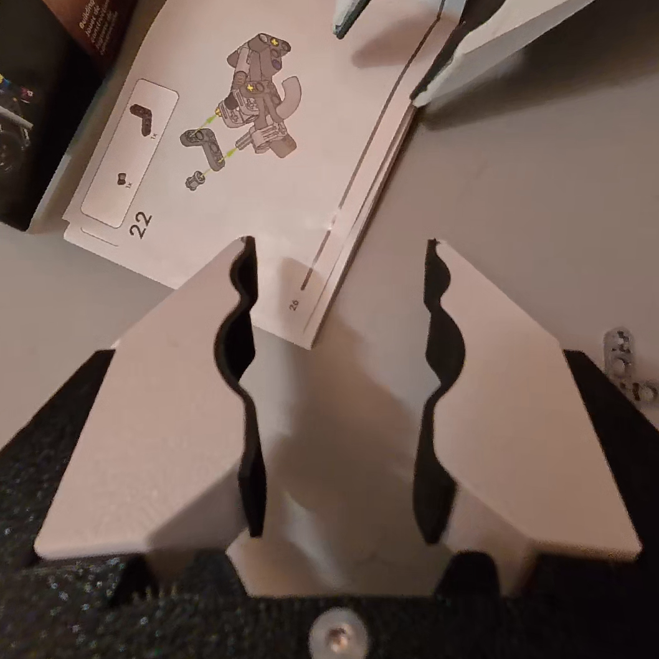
depth of the grey L-shaped beam at (641,385)
Answer in millimetres. -> about 154 millimeters
Compare the depth of the open white instruction booklet at (295,203) and the surface at (218,514); which is closer to the camera? -> the surface at (218,514)
Find the distance between the surface at (137,18) and the camera. Answer in millimetres. -> about 202 millimeters
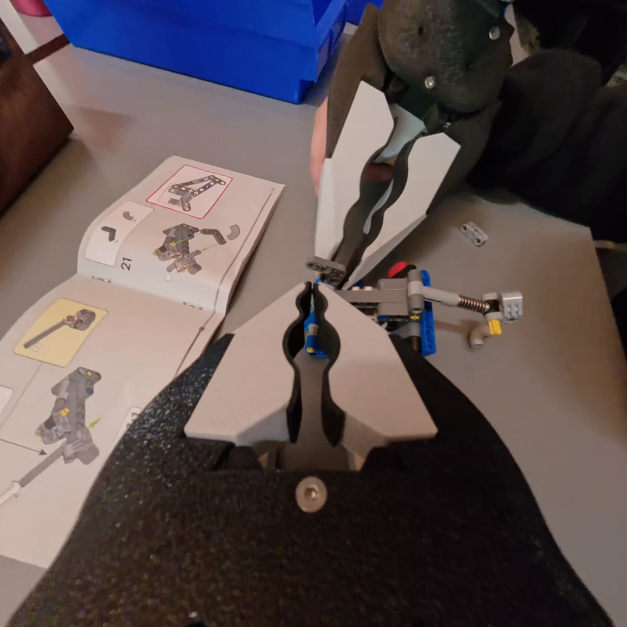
depth of the open instruction booklet at (142,271)
Answer in millimetres. -> about 172 millimeters
Compare the depth of the surface at (25,88) and the surface at (176,363); which is closer to the camera? -> the surface at (176,363)
Find the distance between the grey table at (508,424) and the camera. Answer in millimetres. -> about 163 millimeters
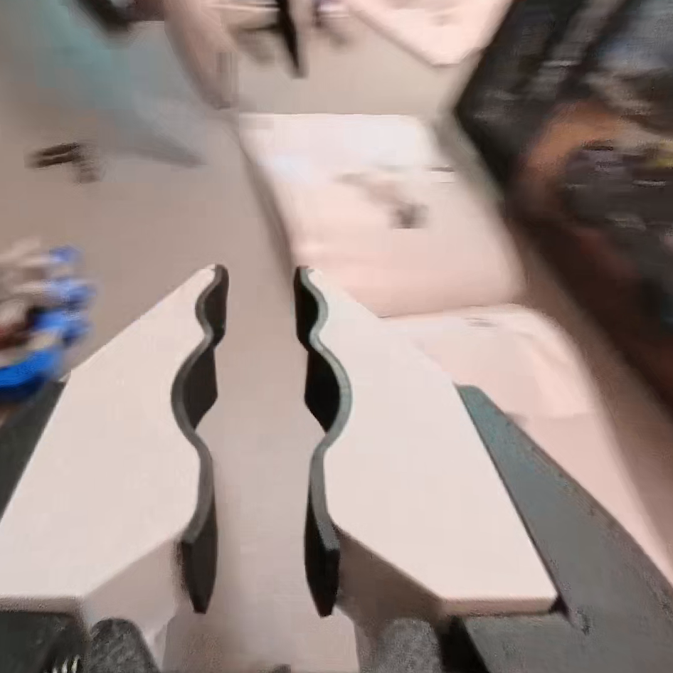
depth of the surface at (507,240)
Answer in millimetres. -> about 310 millimeters
Compare the depth of the booklet at (376,209) and the surface at (246,487); which is closer to the camera? -> the surface at (246,487)
Find the distance between the surface at (583,624) and the camera. Answer in millimetres. -> about 66 millimeters
